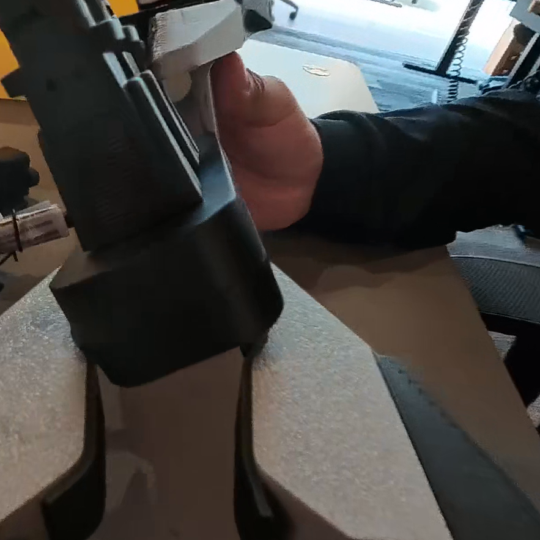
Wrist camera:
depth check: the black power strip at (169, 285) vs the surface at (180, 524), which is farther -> The surface at (180, 524).
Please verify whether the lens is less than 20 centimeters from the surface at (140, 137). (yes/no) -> Yes.
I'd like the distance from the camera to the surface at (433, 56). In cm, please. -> 439.5 centimeters.
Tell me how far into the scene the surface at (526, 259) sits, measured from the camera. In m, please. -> 2.154 meters.
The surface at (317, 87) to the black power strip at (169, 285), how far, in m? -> 0.573 meters.
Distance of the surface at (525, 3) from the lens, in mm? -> 2710 millimeters.
